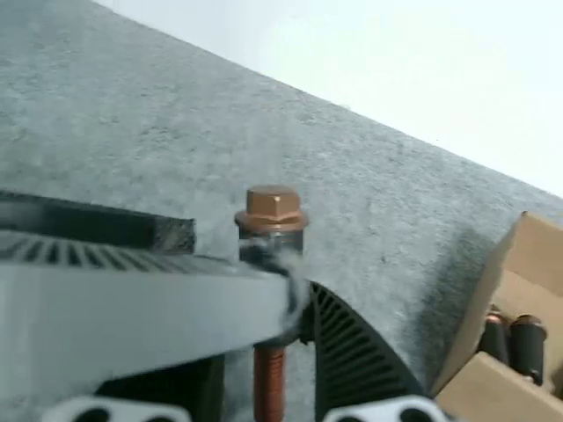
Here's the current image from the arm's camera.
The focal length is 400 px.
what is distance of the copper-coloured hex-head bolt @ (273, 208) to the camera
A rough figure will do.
10 centimeters
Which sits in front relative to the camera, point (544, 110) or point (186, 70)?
point (544, 110)
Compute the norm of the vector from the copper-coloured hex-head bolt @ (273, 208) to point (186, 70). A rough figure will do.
43 centimeters
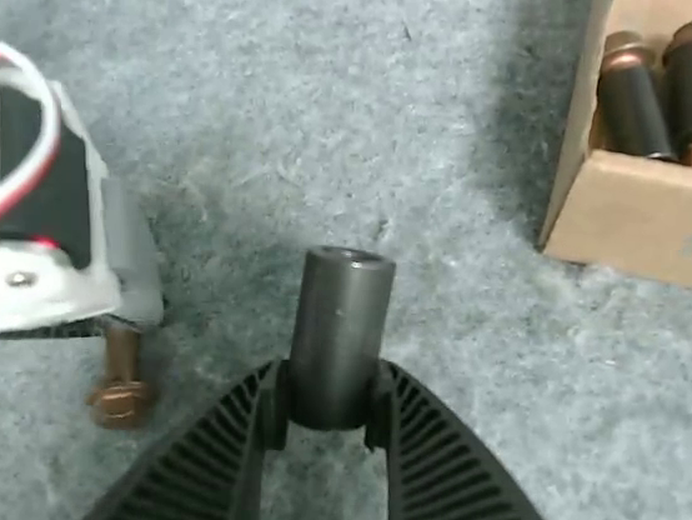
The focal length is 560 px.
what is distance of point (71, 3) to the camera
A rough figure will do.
26 centimeters
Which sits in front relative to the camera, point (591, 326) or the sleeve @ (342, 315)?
the sleeve @ (342, 315)
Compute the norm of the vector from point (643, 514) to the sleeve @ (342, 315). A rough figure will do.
9 centimeters
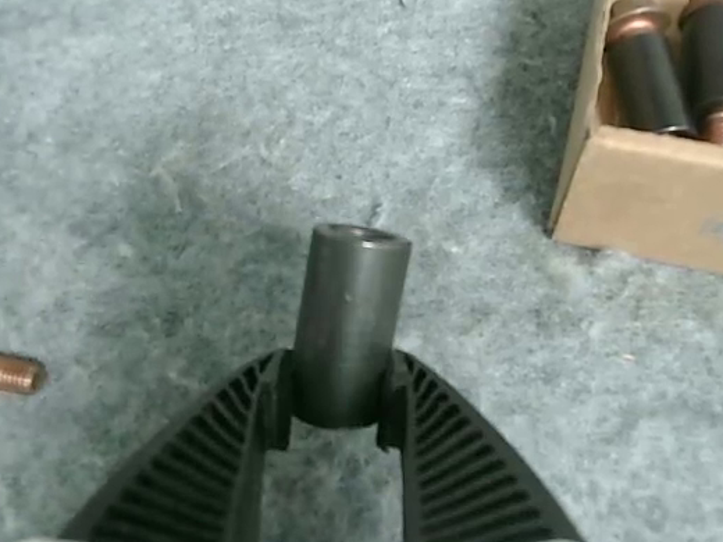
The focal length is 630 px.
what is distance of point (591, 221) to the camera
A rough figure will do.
16 centimeters
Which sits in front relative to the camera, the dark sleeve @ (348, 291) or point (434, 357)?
the dark sleeve @ (348, 291)
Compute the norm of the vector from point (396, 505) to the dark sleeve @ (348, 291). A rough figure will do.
7 centimeters
